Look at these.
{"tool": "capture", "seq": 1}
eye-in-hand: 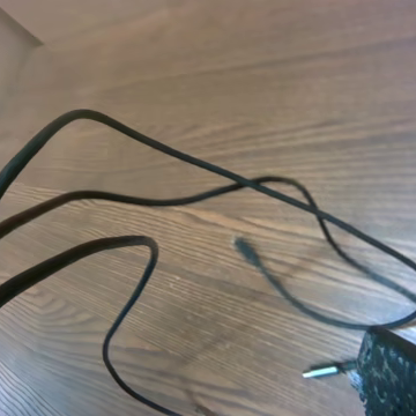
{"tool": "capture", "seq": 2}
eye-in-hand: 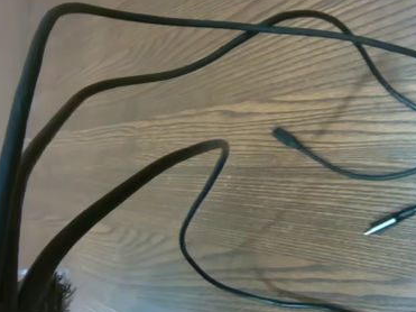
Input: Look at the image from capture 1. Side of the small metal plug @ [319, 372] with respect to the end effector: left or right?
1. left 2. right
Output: 2. right
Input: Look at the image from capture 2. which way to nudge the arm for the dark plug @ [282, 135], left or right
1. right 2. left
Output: 1. right
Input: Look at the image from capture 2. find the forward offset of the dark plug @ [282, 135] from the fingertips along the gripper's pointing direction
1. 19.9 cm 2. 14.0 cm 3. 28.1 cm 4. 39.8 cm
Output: 3. 28.1 cm
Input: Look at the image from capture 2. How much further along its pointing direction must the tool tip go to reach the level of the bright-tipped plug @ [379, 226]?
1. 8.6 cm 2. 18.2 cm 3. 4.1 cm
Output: 2. 18.2 cm
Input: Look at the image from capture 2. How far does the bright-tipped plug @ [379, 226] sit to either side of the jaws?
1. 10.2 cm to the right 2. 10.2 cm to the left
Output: 1. 10.2 cm to the right
